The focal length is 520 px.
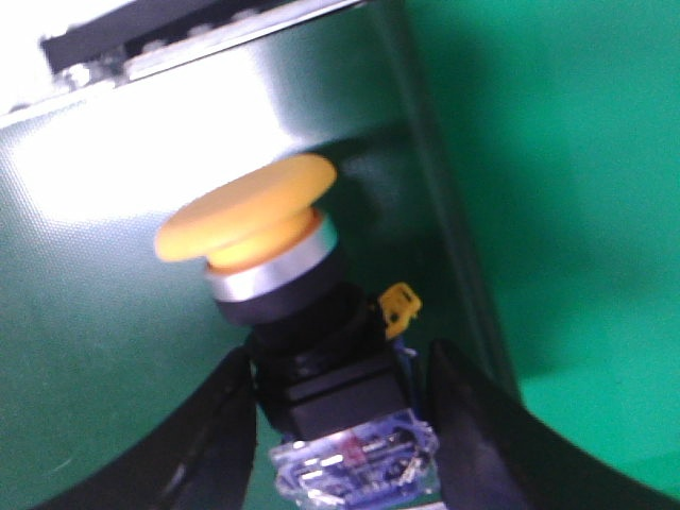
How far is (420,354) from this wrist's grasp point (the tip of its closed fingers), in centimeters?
4.5

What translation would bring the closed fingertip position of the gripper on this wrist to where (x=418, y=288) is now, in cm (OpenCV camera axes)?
(2.1, -1.9, 3.6)

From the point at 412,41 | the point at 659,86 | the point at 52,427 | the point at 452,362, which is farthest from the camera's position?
the point at 659,86

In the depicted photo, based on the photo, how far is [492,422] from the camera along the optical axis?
0.080 m

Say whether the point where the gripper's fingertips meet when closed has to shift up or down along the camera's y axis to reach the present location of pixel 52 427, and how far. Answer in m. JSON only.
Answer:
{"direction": "down", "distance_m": 0.026}

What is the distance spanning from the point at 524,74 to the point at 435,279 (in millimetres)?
103

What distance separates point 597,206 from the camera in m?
0.215

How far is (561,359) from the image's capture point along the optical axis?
0.228 metres

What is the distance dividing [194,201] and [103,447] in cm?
10.4

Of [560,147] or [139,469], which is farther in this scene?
[560,147]

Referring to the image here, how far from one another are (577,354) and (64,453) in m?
0.201

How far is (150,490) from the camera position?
0.064m

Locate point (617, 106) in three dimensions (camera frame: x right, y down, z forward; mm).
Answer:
(110, -53, 207)

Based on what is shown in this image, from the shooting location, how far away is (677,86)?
8.04 inches

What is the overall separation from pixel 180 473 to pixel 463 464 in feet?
0.121

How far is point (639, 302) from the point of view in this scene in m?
0.222

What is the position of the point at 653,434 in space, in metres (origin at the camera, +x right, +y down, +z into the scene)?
(0.141, 0.085, 0.234)

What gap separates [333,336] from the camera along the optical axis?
0.099 metres

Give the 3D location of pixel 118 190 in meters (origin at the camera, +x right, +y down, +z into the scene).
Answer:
(-0.062, -0.015, 0.149)

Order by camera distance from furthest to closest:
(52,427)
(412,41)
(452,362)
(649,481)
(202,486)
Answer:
(649,481), (52,427), (412,41), (452,362), (202,486)

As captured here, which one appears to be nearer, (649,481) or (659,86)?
(659,86)

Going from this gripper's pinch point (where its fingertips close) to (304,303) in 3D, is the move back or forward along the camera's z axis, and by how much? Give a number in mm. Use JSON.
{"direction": "back", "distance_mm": 18}

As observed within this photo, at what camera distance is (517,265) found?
0.220m

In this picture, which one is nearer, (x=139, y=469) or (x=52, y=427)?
(x=139, y=469)

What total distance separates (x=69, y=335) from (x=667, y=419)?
243 millimetres

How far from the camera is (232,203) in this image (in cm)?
9.7

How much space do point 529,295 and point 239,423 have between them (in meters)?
0.168
